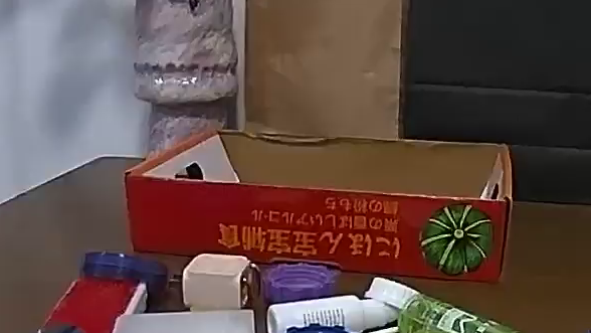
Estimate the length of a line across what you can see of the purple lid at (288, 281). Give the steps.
Real size ≈ 5.8 cm
Opposite edges: (261, 284), (339, 276)
Apparent size = √((339 − 261)² + (284 − 276)²) = 78 px
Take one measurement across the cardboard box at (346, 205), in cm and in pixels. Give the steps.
Real size ≈ 32.4 cm
Opposite edges: (126, 194), (507, 213)
Apparent size = √((507 − 126)² + (213 − 194)²) = 381 px
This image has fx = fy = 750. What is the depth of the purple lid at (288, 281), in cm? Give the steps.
Distance from the camera = focal length × real size ÷ apparent size = 750 × 5.8 ÷ 78 = 55.8 cm
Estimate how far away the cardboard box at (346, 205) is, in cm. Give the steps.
Distance from the camera = focal length × real size ÷ apparent size = 750 × 32.4 ÷ 381 = 63.8 cm
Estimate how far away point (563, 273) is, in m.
0.614
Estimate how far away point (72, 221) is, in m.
0.733
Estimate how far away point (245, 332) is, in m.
0.411
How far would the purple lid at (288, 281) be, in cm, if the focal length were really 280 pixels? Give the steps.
Distance from the camera = focal length × real size ÷ apparent size = 280 × 5.8 ÷ 78 = 20.8 cm
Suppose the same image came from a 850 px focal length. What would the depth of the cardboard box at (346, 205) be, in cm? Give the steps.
Distance from the camera = focal length × real size ÷ apparent size = 850 × 32.4 ÷ 381 = 72.3 cm
